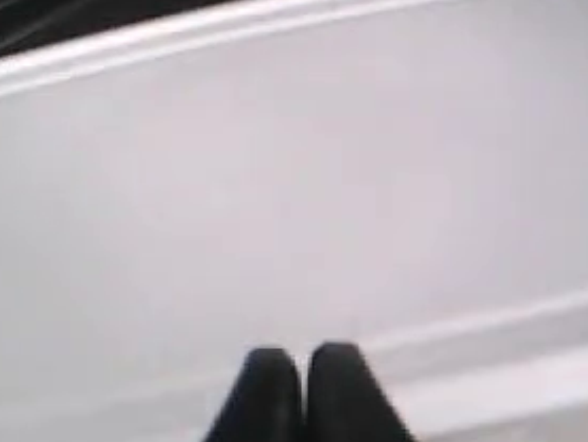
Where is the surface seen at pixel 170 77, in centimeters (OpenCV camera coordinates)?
(-2.9, -3.4, 24.4)

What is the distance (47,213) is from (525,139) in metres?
0.098

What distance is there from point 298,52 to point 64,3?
3.79 inches

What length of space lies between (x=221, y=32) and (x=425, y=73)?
56 mm

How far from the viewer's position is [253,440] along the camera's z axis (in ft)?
0.309

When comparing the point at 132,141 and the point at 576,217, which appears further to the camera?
the point at 132,141

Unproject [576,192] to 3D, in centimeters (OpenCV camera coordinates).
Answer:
(5.0, -0.5, 18.6)

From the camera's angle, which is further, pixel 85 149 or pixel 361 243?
pixel 85 149

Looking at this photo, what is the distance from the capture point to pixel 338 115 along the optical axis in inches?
8.62

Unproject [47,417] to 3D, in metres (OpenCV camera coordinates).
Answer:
(-0.041, 0.032, 0.178)

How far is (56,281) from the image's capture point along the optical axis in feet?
0.662

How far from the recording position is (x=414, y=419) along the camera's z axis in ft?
0.537

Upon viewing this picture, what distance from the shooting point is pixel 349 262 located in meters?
0.188

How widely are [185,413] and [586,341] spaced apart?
6.5 cm

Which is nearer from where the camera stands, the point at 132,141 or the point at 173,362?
the point at 173,362

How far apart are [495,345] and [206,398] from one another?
48 millimetres

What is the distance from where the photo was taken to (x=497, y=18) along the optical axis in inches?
9.20

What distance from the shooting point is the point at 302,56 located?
9.38 inches

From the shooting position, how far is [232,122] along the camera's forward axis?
226 mm

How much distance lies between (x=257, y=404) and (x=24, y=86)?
0.173m

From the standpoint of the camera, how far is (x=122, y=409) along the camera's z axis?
0.177 meters
